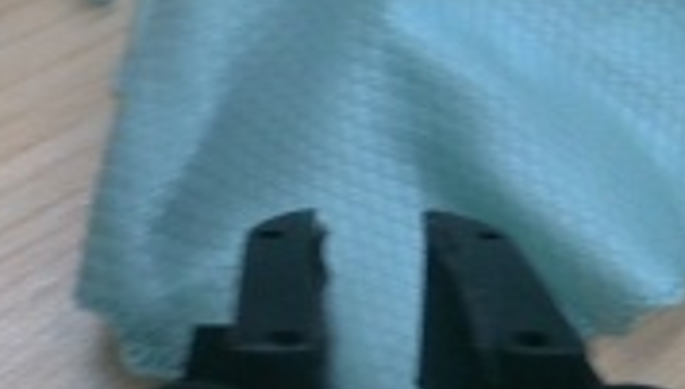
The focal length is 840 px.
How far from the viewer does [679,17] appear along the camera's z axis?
164 mm

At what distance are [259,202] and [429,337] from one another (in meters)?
0.04

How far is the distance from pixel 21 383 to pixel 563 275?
79mm

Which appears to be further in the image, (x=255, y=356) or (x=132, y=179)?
(x=132, y=179)

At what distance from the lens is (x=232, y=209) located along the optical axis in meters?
0.11

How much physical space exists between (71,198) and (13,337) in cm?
2.5

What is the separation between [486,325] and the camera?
7.8 centimetres

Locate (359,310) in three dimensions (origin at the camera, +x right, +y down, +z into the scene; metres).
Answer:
(0.002, 0.015, 0.111)

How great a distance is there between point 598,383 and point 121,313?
0.06 m

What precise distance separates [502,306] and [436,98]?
5.0 centimetres

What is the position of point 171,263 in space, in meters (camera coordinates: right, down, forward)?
(-0.022, 0.009, 0.106)

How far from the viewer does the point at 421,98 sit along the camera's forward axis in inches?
4.99

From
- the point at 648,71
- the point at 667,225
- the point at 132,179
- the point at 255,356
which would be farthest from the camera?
the point at 648,71

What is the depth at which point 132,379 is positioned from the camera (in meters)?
0.11

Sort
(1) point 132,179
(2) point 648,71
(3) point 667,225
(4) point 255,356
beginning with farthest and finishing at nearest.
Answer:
1. (2) point 648,71
2. (3) point 667,225
3. (1) point 132,179
4. (4) point 255,356

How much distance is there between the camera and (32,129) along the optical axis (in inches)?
5.55

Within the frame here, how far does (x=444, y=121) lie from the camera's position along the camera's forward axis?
0.408 feet

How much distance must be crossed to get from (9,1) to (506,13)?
92 millimetres

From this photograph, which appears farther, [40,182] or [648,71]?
[648,71]

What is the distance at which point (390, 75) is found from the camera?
129mm

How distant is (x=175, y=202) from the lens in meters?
0.11

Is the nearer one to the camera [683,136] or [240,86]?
[240,86]

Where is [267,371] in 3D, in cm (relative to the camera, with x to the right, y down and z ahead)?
(-0.7, 1.6, 7.3)
